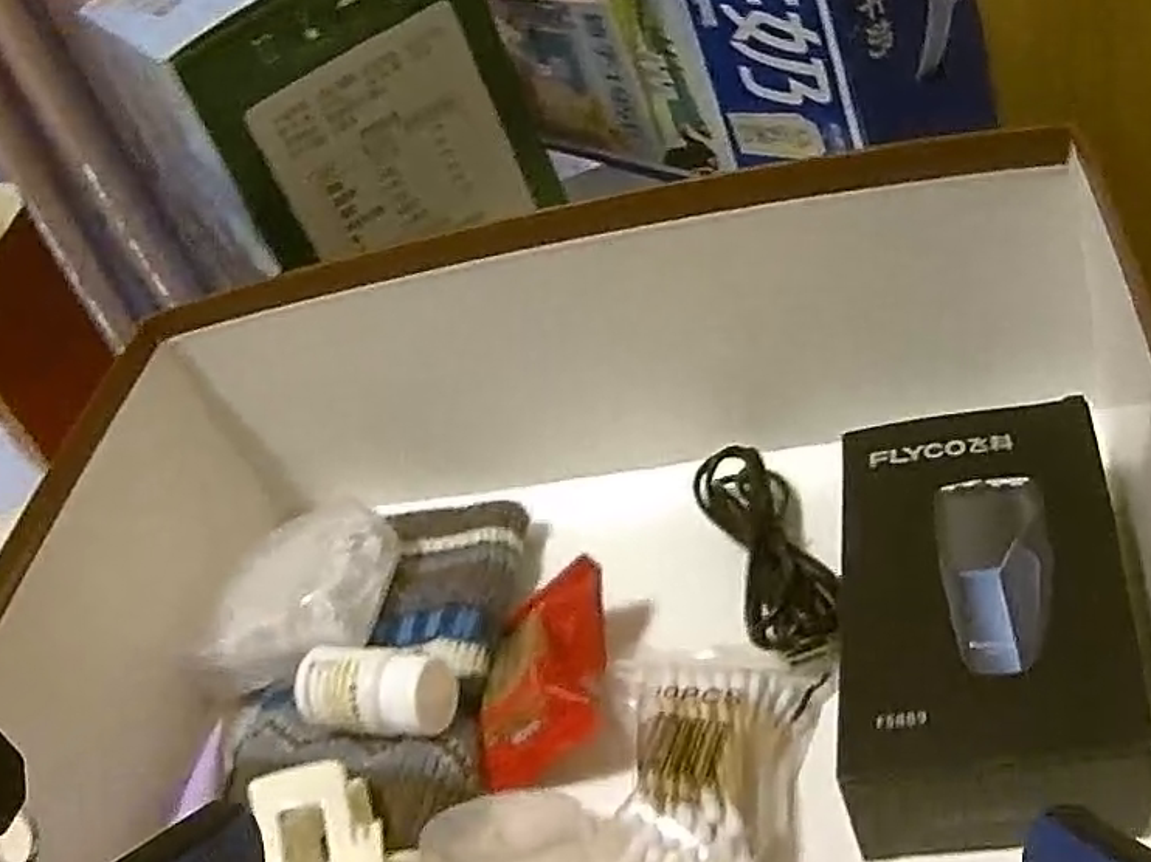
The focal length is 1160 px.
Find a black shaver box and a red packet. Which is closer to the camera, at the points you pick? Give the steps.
Black shaver box: at (996, 698), depth ≈ 27.5 cm
Red packet: at (548, 670), depth ≈ 34.7 cm
Comparison: 27.5 < 34.7
Answer: black shaver box
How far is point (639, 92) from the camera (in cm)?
55.4
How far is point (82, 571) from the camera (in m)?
0.361
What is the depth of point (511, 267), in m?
0.376
